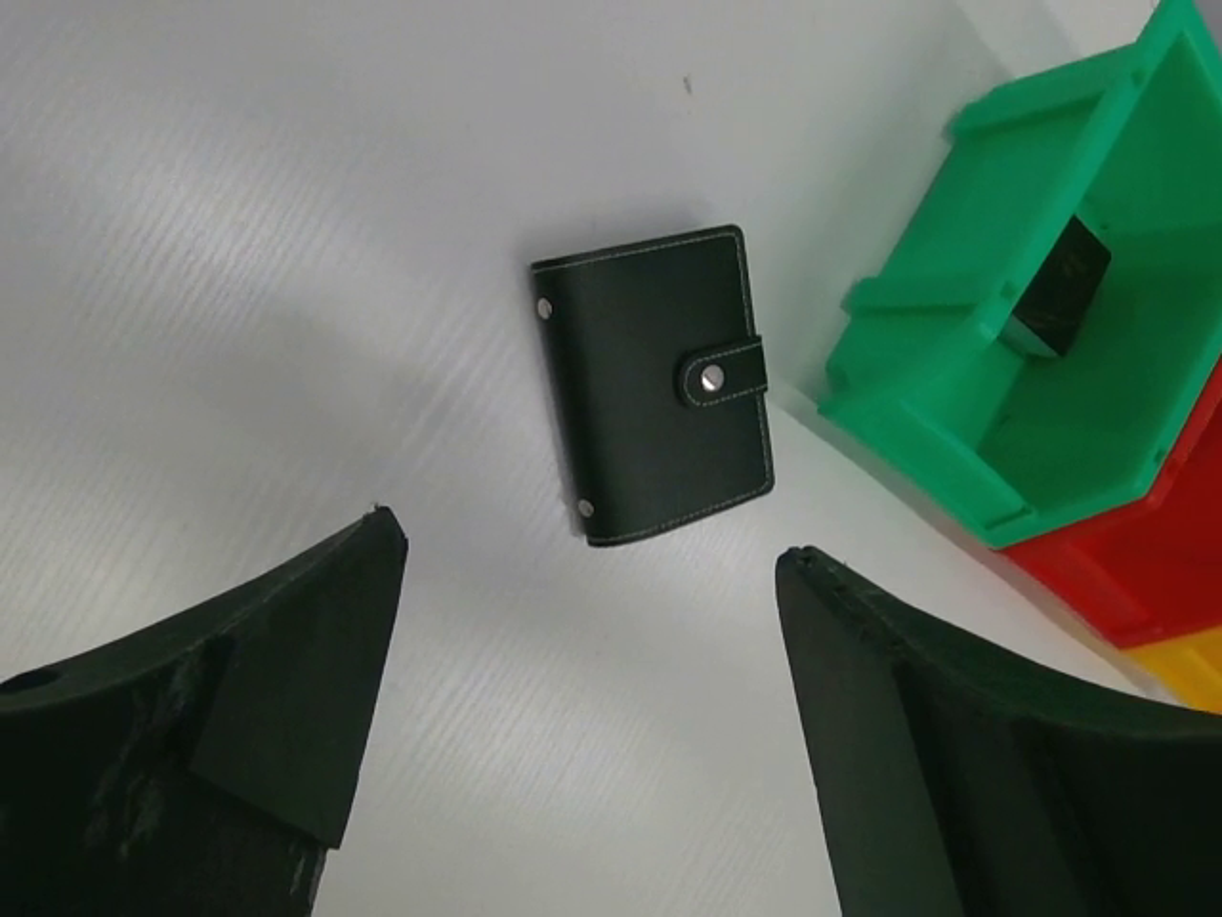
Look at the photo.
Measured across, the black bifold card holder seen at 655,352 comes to 0.079 m.
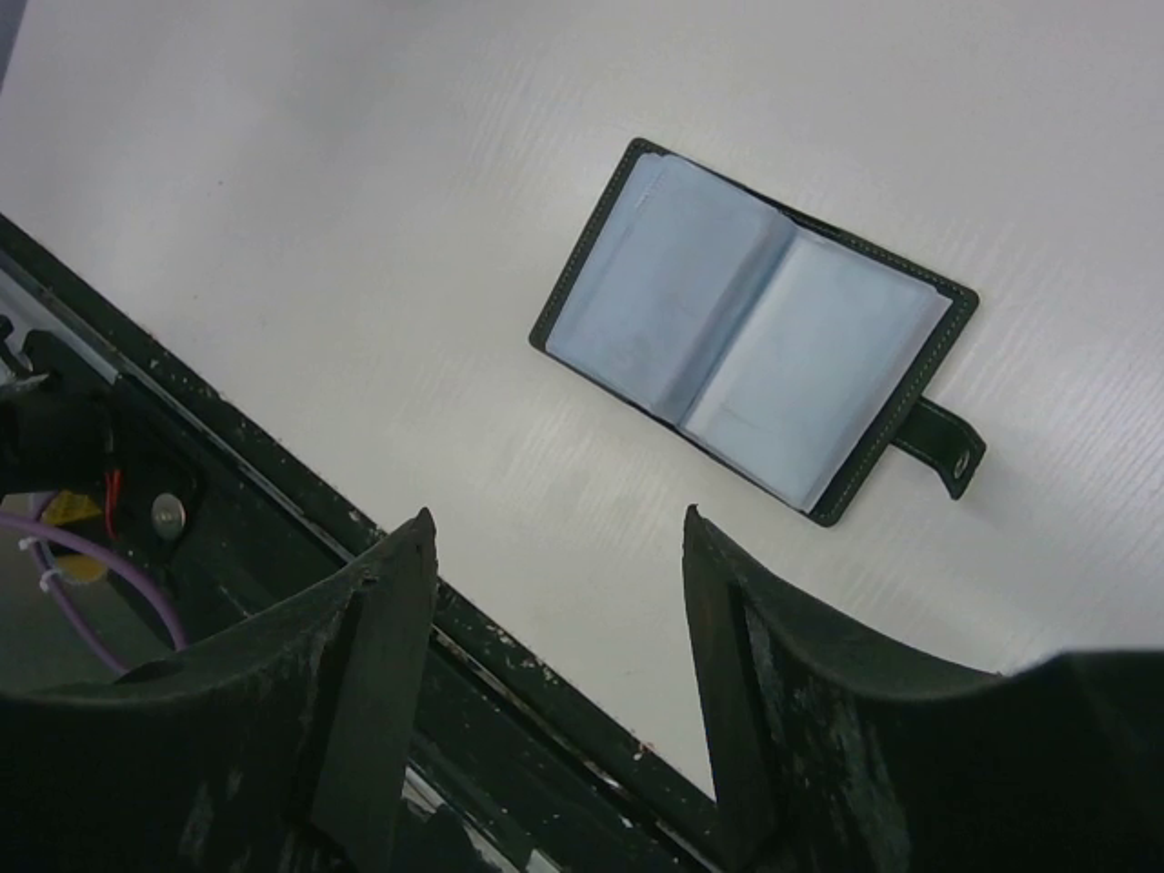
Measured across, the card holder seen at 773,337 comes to 0.103 m.
